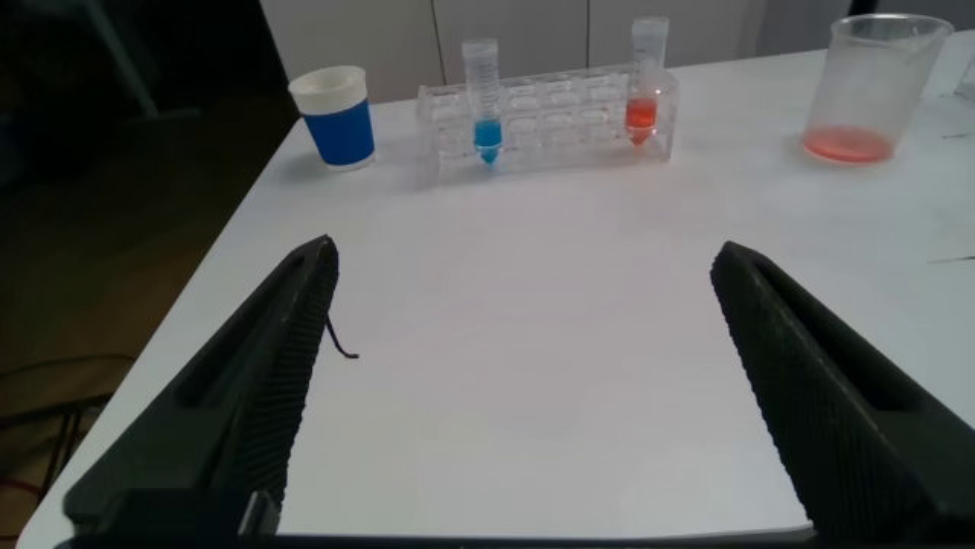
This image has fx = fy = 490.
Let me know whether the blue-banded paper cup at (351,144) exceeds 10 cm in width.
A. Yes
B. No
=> B.
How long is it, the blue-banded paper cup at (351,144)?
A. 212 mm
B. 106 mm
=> B.
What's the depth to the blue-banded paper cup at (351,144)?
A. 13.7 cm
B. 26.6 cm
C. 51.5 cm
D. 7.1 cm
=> C.
